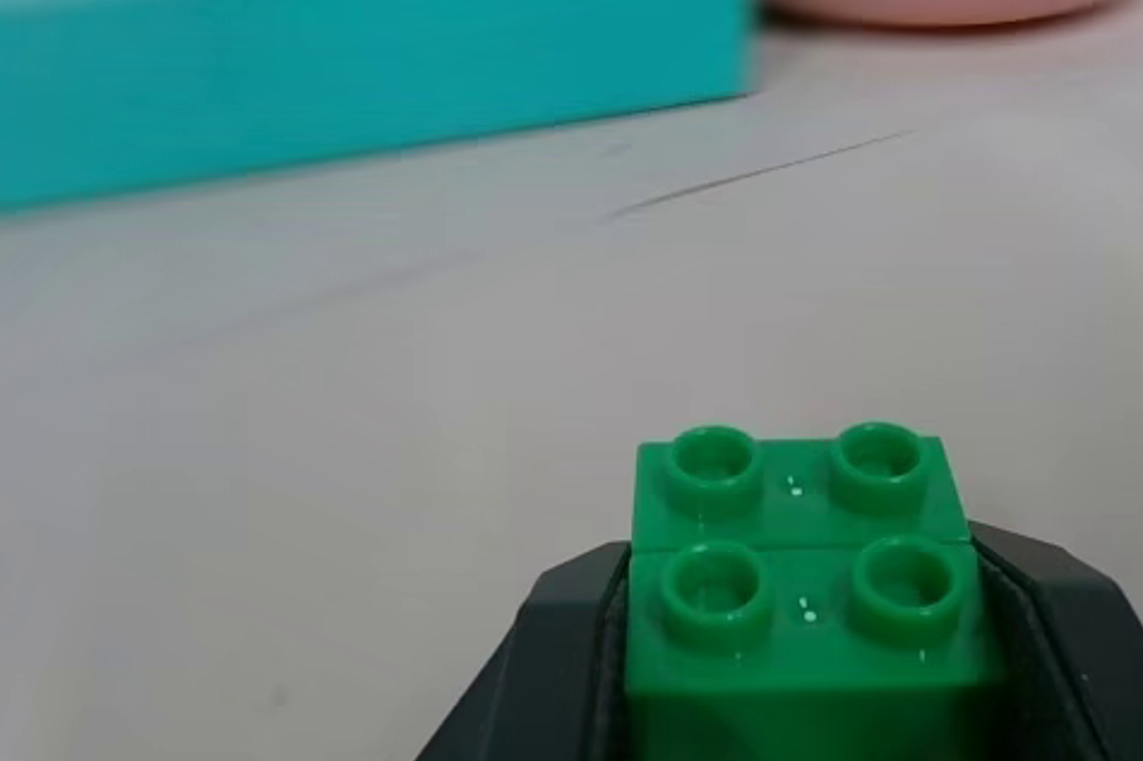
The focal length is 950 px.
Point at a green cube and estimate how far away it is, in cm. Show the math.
Pixel: (805, 637)
Edges: (627, 665), (997, 659)
Size in pixels = √((997 - 627)² + (665 - 659)²) = 370 px
True size ≈ 3.0 cm
Distance = focal length × true size / size in pixels = 950 × 3.0 / 370 = 7.7 cm
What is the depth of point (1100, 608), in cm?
7.2
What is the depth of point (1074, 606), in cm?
7.3
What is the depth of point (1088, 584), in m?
0.076
